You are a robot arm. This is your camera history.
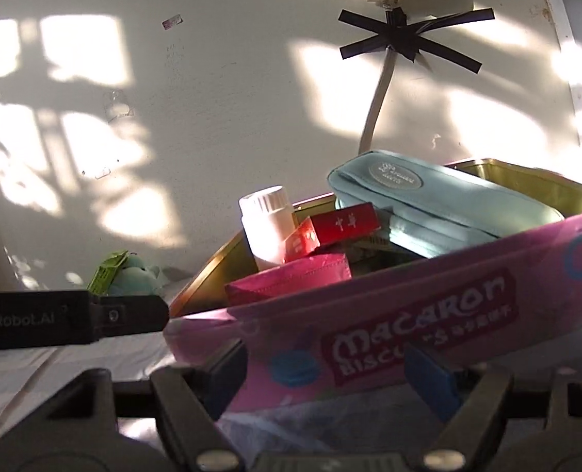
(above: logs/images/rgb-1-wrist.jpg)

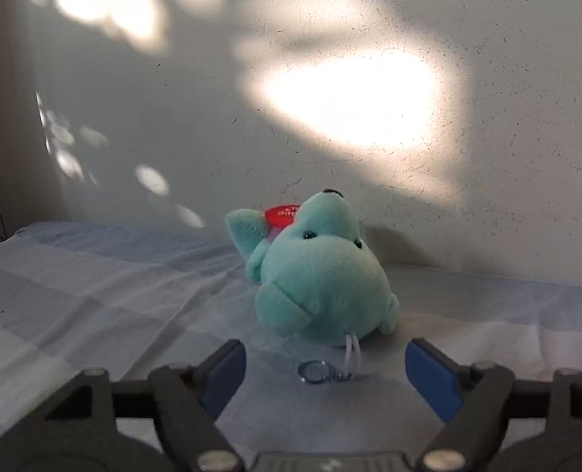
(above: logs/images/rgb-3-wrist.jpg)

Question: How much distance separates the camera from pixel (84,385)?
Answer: 7.6 cm

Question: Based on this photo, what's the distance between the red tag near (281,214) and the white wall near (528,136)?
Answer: 16.2 cm

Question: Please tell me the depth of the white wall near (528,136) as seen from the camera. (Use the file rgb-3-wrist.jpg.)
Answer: 20.0 cm

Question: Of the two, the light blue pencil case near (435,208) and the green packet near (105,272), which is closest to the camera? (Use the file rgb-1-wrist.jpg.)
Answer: the light blue pencil case

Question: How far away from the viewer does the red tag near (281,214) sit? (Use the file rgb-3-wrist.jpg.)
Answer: 22.6 cm

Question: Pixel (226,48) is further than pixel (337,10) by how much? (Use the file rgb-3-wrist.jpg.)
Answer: 4.1 cm

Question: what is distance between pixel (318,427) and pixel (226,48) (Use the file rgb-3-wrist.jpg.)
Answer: 24.9 cm

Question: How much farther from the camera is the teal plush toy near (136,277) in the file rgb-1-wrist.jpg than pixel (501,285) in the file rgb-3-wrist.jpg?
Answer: 27.7 cm

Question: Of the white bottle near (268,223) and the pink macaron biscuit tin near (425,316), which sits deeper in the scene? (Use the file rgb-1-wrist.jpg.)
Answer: the white bottle

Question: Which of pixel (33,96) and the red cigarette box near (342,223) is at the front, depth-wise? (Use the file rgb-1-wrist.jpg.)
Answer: the red cigarette box near (342,223)

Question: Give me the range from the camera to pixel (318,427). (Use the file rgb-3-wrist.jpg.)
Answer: 14.8 cm

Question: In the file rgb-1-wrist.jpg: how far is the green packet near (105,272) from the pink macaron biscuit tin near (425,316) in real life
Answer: 42.0 cm

